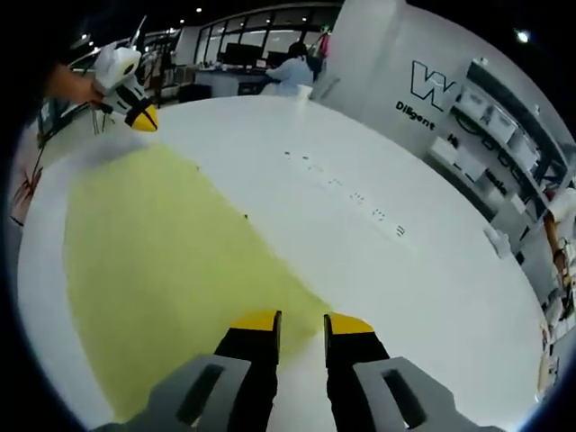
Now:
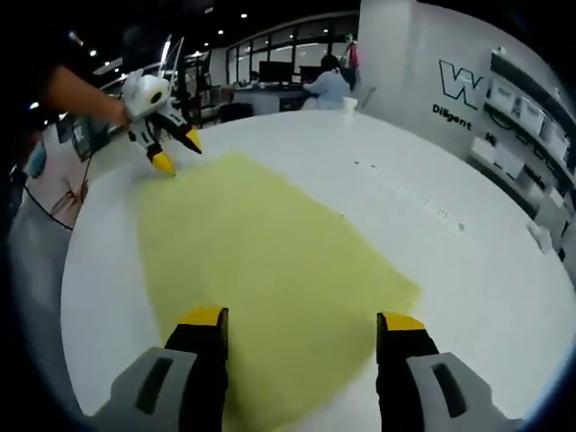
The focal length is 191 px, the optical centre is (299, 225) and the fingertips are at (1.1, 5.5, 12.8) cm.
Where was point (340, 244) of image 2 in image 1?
[236, 249]
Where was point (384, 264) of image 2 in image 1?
[285, 272]
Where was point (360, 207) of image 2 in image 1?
[275, 205]
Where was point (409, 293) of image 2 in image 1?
[305, 303]
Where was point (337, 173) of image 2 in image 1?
[262, 165]
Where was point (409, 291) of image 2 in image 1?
[306, 301]
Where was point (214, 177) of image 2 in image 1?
[138, 169]
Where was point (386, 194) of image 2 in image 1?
[314, 191]
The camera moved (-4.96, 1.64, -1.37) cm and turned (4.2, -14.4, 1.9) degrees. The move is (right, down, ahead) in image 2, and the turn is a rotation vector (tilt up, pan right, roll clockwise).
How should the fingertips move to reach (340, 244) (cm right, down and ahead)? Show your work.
Same point in image 1: (236, 249)
Lens distortion: small
With the camera's turn undone = (236, 249) rotated by (-4.2, 14.4, -1.9) degrees = (287, 263)
Parallax in x = 287 − 340 = -53 px
Pixels from centre = 287 − 299 = -12 px
Depth = (focal length × move right − pixels from centre × move ahead) ÷ parallax = (191 × (-4.96) − (-12) × (-1.37)) ÷ (-53) = (-947.36 − 16.44) ÷ (-53) = -963.8 ÷ (-53) = 18.2 cm
Right of the camera = (x − centre x) × depth ÷ focal length = (340 − 299) × 18.2 ÷ 191 = 3.9 cm
Down from the camera = (y − centre y) × depth ÷ focal length = (244 − 225) × 18.2 ÷ 191 = 1.8 cm
From the fingertips = (right, down, depth) − fingertips = (3.9, 1.8, 18.2) − (1.1, 5.5, 12.8) = (2.8, -3.7, 5.4) cm
Between the fingers? no
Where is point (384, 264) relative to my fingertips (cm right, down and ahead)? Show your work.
Same point in image 1: (285, 272)
Lens distortion: too large to triangulate
Estimated depth ≈ 17.6 cm
Right of the camera ≈ 8.6 cm
Down from the camera ≈ 3.9 cm
From the fingertips = (right, down, depth) − fingertips = (8.6, 3.9, 17.6) − (1.1, 5.5, 12.8) = (7.5, -1.6, 4.8) cm
Between the fingers? no
